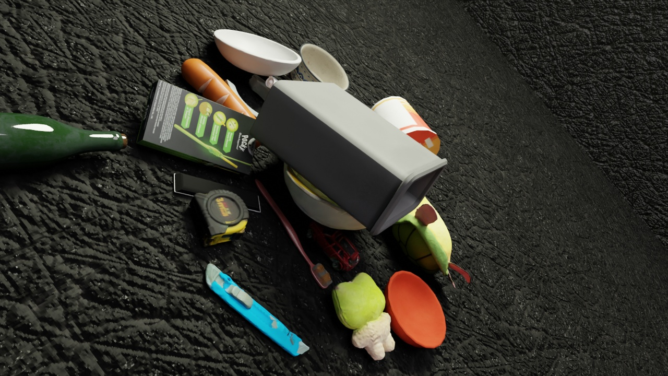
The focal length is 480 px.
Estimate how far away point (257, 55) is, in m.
0.79
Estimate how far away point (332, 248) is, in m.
0.68
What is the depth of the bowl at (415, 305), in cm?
72.7
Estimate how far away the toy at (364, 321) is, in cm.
65.3
